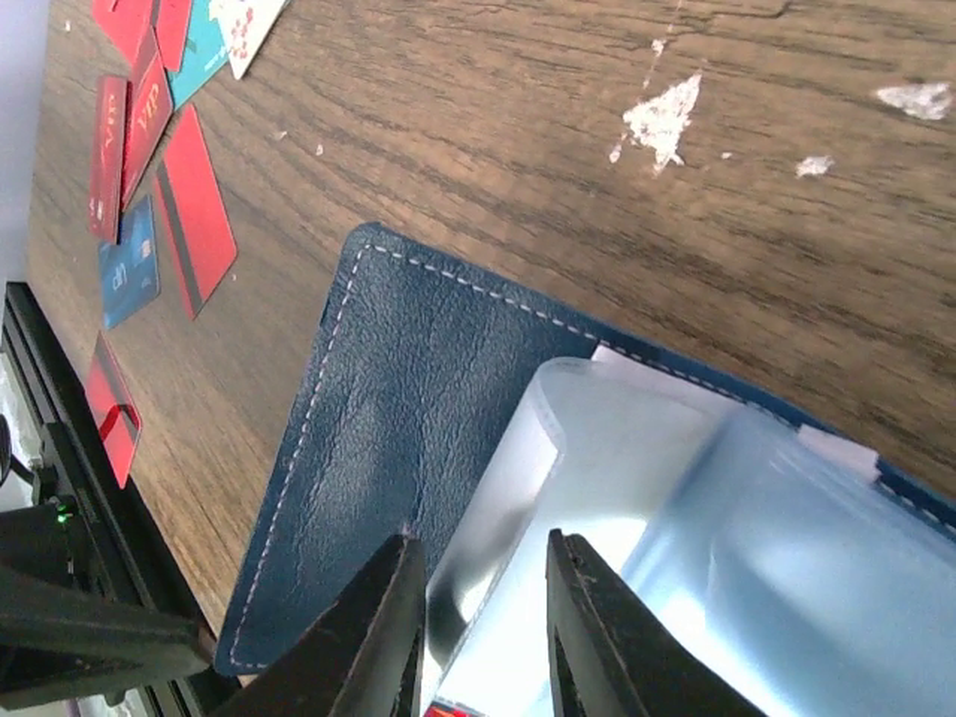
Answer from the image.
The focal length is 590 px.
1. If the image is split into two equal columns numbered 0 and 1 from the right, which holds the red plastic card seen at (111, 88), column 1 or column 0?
column 1
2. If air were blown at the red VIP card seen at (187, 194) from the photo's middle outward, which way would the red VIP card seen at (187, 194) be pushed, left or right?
left
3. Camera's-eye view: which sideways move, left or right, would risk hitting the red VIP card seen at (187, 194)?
left
